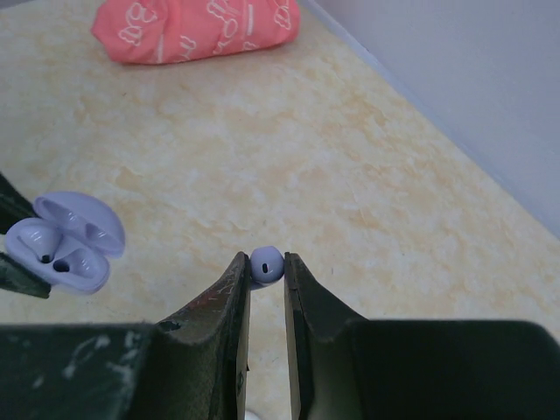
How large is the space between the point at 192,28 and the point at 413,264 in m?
0.45

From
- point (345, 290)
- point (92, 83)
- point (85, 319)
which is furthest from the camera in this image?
point (92, 83)

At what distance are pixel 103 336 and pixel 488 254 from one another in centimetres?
58.1

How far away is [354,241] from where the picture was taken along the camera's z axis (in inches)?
18.20

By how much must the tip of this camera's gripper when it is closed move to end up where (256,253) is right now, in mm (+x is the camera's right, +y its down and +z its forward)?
(-6, -3, -6)

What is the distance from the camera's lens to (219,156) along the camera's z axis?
1.528ft

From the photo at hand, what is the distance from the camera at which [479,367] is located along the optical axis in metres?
0.03

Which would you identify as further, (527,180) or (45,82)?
(527,180)

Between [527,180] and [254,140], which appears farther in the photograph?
[527,180]

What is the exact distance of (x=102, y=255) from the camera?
0.17 meters

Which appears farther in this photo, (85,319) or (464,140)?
(464,140)

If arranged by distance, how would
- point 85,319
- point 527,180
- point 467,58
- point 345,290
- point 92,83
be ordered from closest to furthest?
point 85,319 → point 345,290 → point 92,83 → point 467,58 → point 527,180

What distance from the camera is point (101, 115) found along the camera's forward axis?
448 millimetres

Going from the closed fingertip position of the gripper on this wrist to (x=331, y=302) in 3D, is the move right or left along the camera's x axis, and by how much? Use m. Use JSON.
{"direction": "right", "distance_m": 0.017}

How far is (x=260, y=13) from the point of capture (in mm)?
504

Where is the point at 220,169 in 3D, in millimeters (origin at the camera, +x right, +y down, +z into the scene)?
(-79, -58, 458)

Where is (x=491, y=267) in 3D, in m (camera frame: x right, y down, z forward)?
(0.311, 0.080, 0.500)

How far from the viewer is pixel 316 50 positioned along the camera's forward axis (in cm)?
60.2

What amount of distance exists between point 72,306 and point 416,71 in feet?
1.99

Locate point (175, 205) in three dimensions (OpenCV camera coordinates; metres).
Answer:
(-0.129, -0.009, 0.422)

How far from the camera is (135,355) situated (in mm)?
31

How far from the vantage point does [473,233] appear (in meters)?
0.52

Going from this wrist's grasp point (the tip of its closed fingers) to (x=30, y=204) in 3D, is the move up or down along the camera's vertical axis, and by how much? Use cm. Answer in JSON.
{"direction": "up", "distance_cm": 2.5}

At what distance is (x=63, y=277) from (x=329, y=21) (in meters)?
0.65

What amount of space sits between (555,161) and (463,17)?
25.2 cm

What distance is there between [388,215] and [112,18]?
462 mm

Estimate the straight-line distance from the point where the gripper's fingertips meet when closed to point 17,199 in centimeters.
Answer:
13.3
